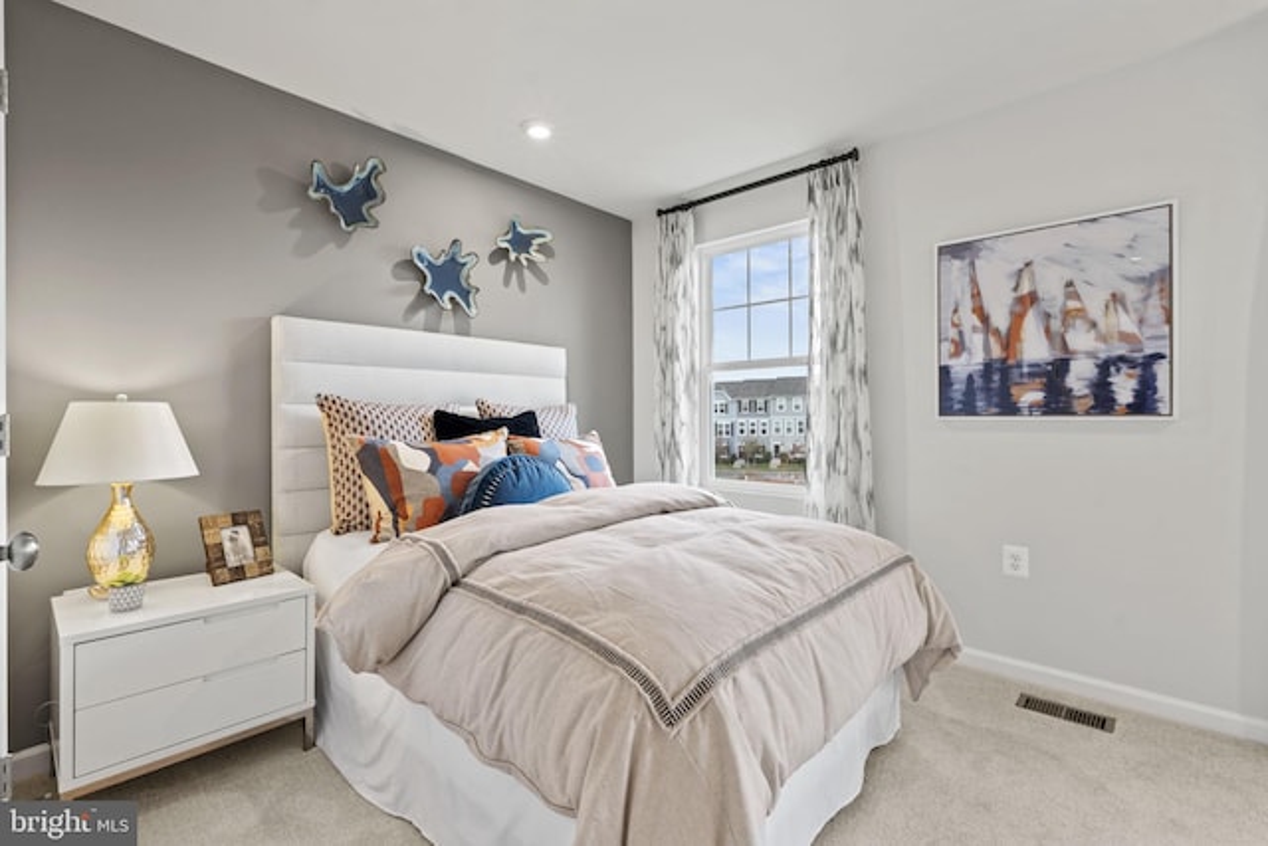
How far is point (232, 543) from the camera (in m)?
2.135
